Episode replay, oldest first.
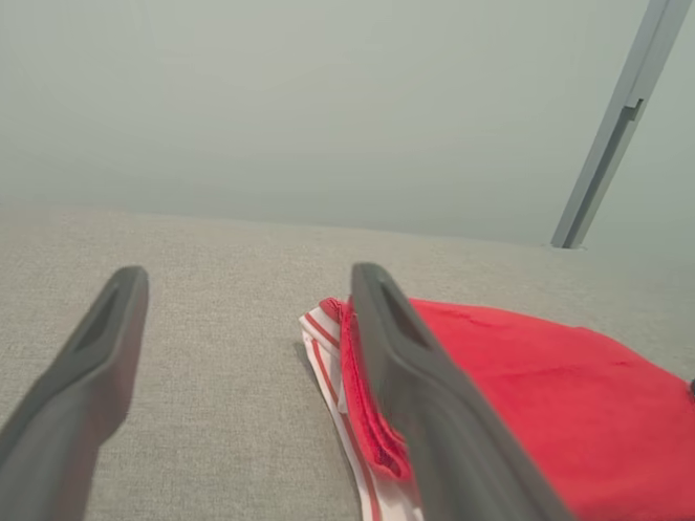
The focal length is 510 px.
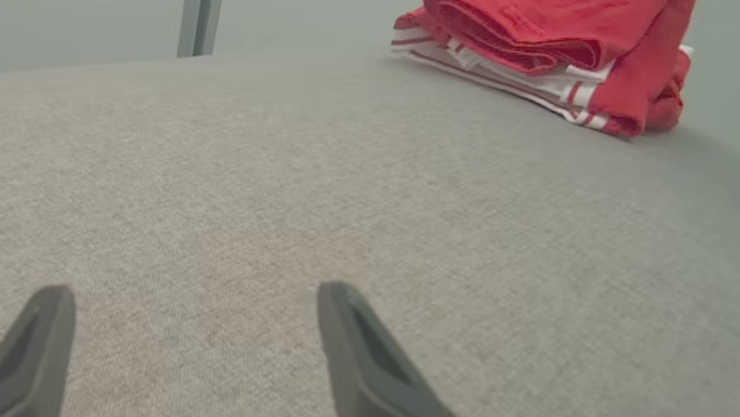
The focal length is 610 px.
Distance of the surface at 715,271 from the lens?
Measured from the camera, the surface at 715,271 is 29.4 cm away.
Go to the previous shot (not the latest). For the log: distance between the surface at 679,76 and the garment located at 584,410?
The straight-line distance between the surface at 679,76 and the garment located at 584,410 is 84.8 cm.
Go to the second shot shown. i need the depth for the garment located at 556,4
From the look of it, the garment located at 556,4 is 48.0 cm from the camera.
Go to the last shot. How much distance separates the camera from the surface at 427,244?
The distance from the camera to the surface at 427,244 is 23.5 cm.
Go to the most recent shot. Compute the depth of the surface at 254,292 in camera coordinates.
The camera depth at the surface at 254,292 is 18.0 cm.
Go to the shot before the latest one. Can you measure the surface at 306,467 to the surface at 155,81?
The distance of the surface at 306,467 from the surface at 155,81 is about 67.0 cm.
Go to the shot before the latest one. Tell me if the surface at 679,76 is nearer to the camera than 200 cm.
Yep.
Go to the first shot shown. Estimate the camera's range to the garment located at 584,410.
In camera coordinates, the garment located at 584,410 has a depth of 28.4 cm.
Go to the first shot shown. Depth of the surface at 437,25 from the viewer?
From the lens, the surface at 437,25 is about 79.0 cm away.
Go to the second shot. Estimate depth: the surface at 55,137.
The range from the camera to the surface at 55,137 is 23.4 cm.
